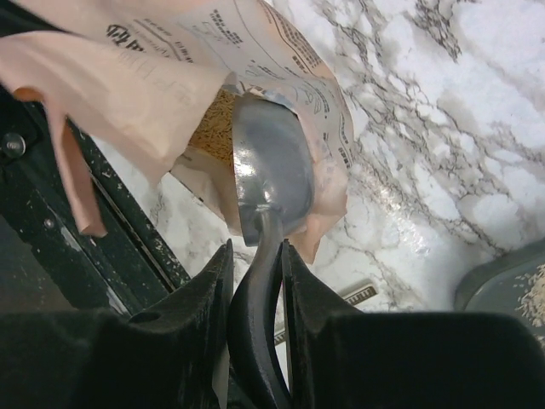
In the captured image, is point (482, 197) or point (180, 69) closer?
point (180, 69)

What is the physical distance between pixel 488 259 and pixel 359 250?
0.463ft

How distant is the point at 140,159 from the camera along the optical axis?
13.8cm

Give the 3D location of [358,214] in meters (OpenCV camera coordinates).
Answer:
(0.094, 0.009, 0.375)

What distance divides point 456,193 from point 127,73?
0.343m

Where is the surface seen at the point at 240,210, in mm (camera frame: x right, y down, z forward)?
(-16, 2, 160)

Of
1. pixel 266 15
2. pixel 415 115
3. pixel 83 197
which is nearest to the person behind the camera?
pixel 83 197

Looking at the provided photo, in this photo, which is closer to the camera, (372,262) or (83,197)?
(83,197)

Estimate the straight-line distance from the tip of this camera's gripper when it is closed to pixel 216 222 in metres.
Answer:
0.252

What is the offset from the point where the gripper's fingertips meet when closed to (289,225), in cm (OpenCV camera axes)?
(1.3, -1.0, 1.7)

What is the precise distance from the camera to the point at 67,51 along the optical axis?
0.138m

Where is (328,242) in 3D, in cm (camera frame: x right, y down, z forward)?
(6.1, 4.1, 38.5)

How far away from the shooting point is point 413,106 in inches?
13.72

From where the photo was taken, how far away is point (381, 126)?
1.167 ft

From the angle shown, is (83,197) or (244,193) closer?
(83,197)

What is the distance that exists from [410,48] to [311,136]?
0.230 m

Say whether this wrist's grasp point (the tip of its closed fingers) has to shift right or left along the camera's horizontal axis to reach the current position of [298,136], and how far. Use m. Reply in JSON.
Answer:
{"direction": "right", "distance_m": 0.019}

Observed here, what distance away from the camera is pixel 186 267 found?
407 mm

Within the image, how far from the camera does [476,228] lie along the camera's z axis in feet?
1.192

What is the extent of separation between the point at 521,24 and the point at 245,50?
0.953ft

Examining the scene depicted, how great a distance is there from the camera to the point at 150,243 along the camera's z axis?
0.424 m

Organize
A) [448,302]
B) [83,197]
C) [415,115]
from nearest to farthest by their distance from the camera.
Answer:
[83,197], [415,115], [448,302]

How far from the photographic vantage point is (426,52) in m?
0.338

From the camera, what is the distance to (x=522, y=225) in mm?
358

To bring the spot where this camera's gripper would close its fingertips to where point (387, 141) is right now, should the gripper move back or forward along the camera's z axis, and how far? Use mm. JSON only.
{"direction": "forward", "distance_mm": 208}

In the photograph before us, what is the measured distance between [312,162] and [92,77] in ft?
0.360

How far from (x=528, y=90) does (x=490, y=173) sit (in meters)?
0.088
